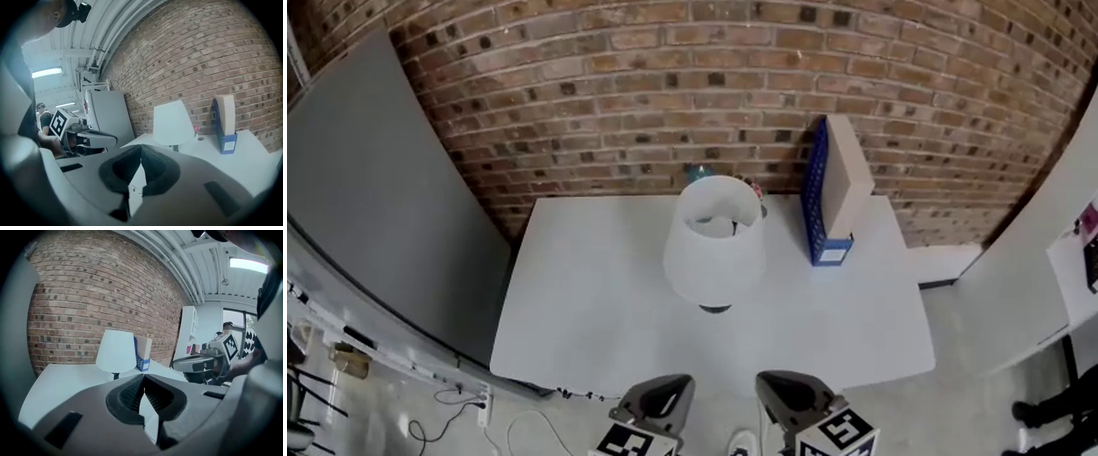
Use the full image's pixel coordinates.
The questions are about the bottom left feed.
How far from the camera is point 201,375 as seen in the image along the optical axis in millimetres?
137

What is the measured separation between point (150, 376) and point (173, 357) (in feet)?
5.74

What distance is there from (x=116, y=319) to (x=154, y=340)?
24.64 inches

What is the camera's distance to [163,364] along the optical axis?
136.4 centimetres

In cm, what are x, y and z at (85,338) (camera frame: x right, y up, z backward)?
(-49.7, 2.0, -48.2)

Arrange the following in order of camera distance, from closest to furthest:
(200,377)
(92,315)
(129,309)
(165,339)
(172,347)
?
(200,377) < (92,315) < (129,309) < (165,339) < (172,347)

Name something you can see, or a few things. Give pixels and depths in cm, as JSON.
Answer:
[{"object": "lamp", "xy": [115, 352], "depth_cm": 26.6}]

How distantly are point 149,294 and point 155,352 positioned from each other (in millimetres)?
887

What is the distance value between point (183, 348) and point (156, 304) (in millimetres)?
1090

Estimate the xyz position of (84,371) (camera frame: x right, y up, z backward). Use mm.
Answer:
(-471, -249, -408)

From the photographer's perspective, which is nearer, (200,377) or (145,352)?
(200,377)

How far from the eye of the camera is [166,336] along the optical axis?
3.981 ft

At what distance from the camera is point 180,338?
4.597 ft

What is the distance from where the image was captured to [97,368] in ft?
1.67

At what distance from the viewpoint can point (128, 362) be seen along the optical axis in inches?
11.27

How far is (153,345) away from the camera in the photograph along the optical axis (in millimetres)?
1026

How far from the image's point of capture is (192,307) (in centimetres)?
117.5

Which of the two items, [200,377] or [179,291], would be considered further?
[179,291]
